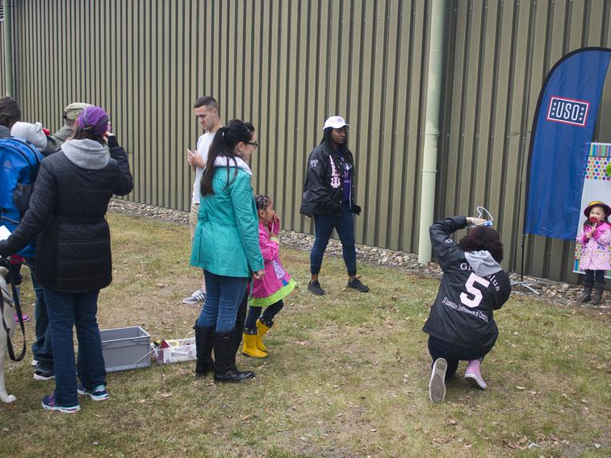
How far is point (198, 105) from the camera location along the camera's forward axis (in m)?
6.06

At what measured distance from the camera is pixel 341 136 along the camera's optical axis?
6.78 meters

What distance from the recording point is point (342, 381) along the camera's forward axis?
15.9ft

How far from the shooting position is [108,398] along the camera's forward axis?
4.44 m

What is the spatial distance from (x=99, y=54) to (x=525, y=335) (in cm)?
1077

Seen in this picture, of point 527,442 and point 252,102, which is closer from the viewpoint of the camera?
point 527,442

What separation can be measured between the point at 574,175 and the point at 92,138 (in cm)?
491

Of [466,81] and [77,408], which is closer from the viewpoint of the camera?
[77,408]

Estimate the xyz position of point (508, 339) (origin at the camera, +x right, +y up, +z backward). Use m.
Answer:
(1.70, -0.93, -5.74)

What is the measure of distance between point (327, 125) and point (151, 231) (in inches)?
180

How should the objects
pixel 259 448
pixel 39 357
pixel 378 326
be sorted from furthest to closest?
pixel 378 326
pixel 39 357
pixel 259 448

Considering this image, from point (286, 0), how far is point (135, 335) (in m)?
6.59

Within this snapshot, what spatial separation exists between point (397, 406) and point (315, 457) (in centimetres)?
85

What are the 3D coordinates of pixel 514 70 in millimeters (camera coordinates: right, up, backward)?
(2371, 1799, -7784)

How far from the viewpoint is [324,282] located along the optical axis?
746cm

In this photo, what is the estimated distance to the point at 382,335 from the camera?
582 cm

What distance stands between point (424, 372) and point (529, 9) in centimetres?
459

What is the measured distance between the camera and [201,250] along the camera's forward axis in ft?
15.1

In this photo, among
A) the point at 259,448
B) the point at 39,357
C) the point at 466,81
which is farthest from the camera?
the point at 466,81

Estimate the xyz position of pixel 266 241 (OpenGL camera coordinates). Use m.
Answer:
(-0.29, -0.09, -5.06)

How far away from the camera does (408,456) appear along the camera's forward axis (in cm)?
386

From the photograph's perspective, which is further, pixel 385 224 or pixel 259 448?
pixel 385 224

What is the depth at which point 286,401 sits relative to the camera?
4.51m
